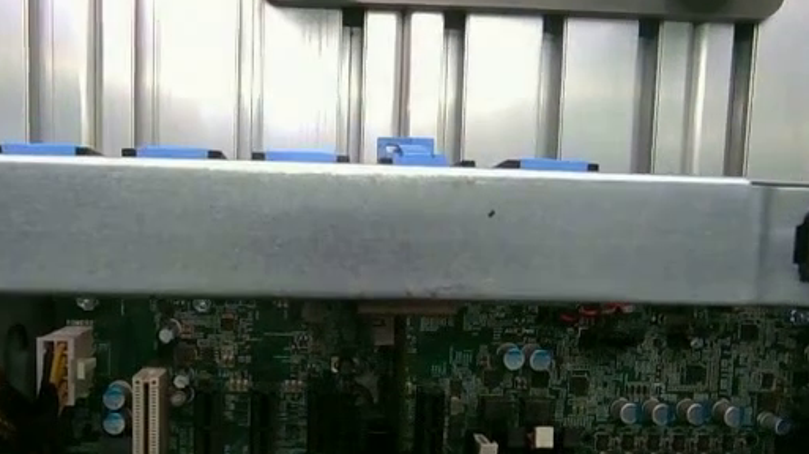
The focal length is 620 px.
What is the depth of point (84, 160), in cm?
7.7
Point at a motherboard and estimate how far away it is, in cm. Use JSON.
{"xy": [620, 423], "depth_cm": 24.2}
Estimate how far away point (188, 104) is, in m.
0.240
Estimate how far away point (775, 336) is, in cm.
24.3
